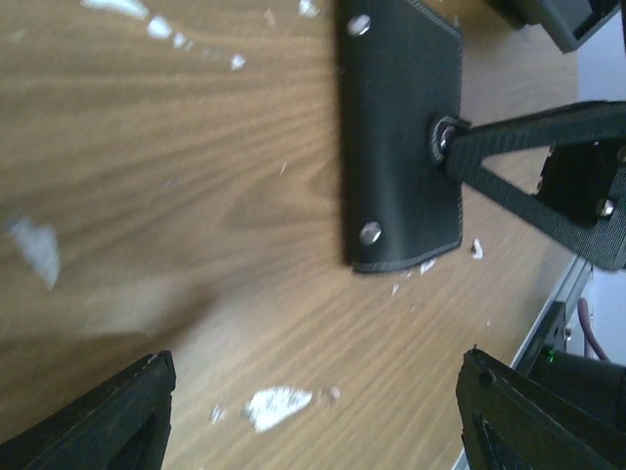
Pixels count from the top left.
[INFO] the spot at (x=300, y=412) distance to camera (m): 0.14
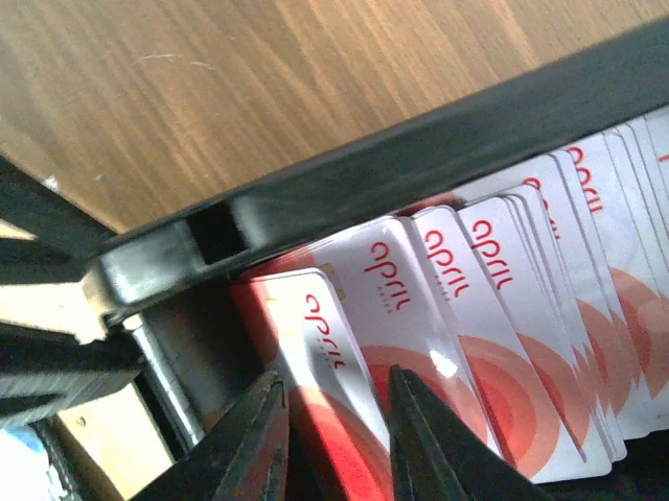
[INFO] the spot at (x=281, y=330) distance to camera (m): 0.11
